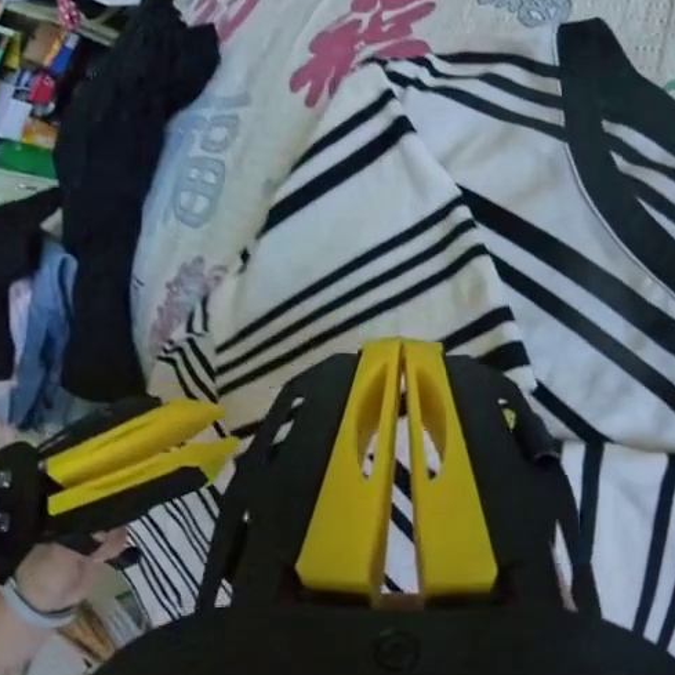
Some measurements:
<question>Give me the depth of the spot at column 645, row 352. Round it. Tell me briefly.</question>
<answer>About 12 cm from the camera.</answer>
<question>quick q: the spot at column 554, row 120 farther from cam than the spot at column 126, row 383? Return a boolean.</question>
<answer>False</answer>
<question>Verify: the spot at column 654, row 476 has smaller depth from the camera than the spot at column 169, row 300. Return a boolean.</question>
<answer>True</answer>
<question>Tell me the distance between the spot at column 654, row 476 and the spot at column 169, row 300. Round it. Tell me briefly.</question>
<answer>That's roughly 37 cm.</answer>
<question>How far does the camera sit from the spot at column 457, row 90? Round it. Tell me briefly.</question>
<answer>18 cm or so.</answer>
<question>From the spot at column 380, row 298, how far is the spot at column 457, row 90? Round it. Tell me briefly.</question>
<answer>The distance is about 12 cm.</answer>
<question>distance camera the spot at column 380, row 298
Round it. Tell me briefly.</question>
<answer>Roughly 20 cm.</answer>
